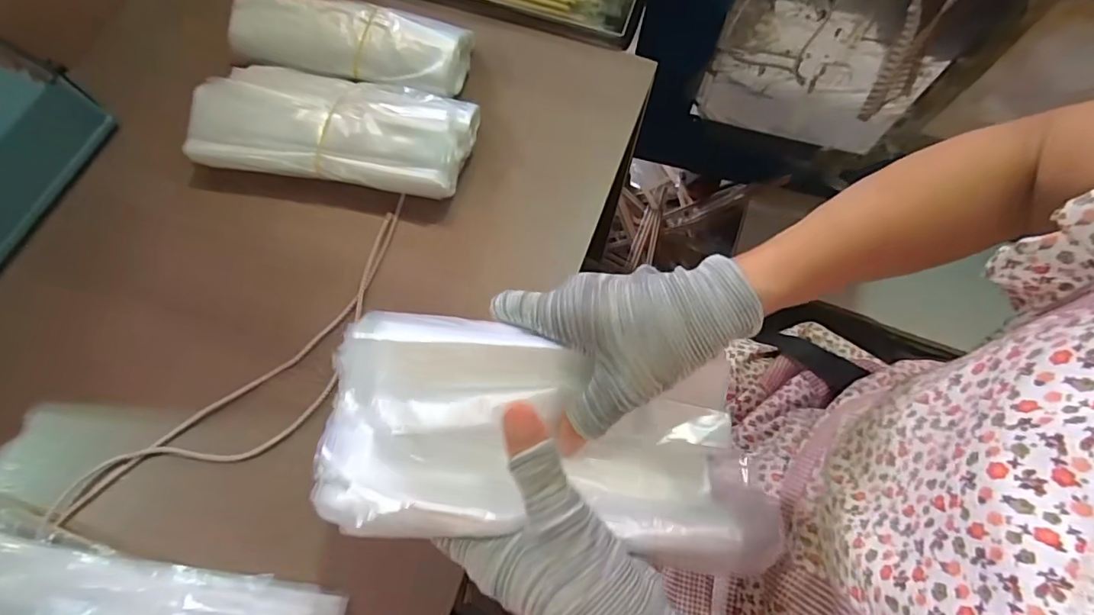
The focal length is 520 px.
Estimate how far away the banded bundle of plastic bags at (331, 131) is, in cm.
43.8
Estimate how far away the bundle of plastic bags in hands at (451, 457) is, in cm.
28.0
